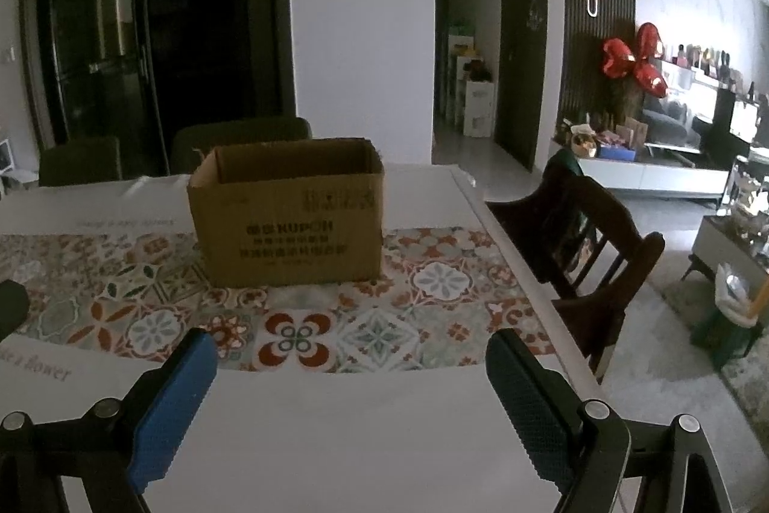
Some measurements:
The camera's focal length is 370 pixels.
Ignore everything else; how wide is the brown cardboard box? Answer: 0.222 metres
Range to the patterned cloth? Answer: 0.451 metres
